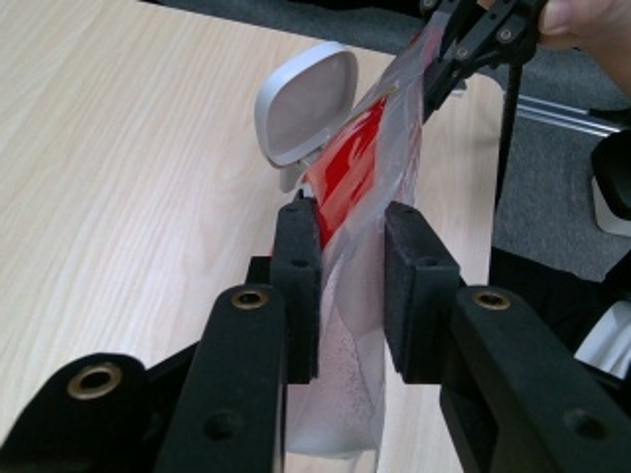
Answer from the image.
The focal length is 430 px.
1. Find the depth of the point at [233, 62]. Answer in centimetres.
Looks like 47.6 cm.
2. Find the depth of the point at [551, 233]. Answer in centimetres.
Looks like 108.6 cm.
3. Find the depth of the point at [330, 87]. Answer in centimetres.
Looks like 27.2 cm.
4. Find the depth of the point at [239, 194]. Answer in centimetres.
Looks like 40.6 cm.
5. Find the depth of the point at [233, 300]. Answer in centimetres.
Looks like 7.7 cm.
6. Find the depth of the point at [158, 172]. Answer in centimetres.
Looks like 41.2 cm.
